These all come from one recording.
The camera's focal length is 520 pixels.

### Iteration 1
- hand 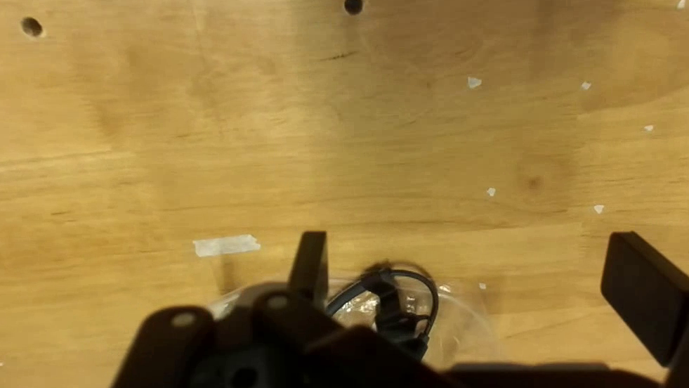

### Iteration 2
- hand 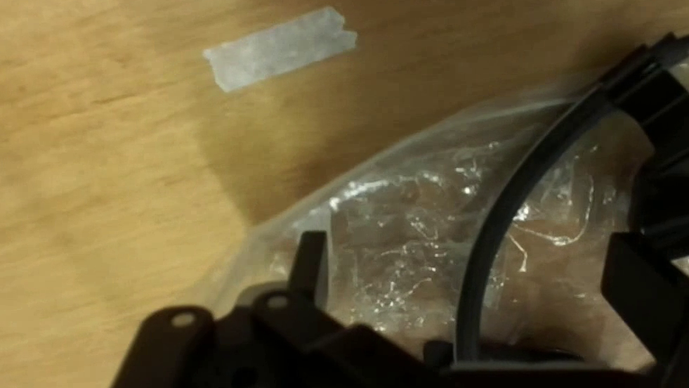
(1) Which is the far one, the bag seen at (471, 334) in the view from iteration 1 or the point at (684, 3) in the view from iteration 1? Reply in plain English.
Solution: The bag seen at (471, 334) in the view from iteration 1.
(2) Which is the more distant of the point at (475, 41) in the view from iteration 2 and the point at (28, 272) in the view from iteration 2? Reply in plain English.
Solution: The point at (28, 272) in the view from iteration 2 is the more distant one.

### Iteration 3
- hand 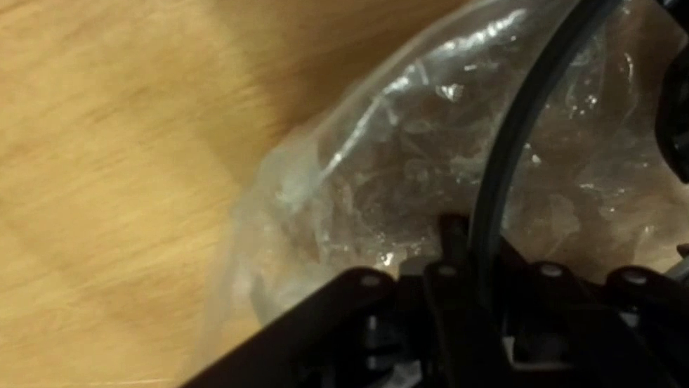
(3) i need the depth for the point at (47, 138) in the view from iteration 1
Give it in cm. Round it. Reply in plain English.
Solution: Close to 31 centimeters.
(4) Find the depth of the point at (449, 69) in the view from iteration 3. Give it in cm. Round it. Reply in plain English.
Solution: Roughly 14 centimeters from the viewpoint.
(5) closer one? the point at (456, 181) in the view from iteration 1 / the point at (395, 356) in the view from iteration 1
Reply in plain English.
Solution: The point at (395, 356) in the view from iteration 1, by the look of it.
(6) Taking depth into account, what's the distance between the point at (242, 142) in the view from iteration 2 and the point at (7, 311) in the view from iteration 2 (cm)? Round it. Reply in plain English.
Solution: About 13 centimeters.
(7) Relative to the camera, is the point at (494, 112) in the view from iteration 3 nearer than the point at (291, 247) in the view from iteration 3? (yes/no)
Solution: yes
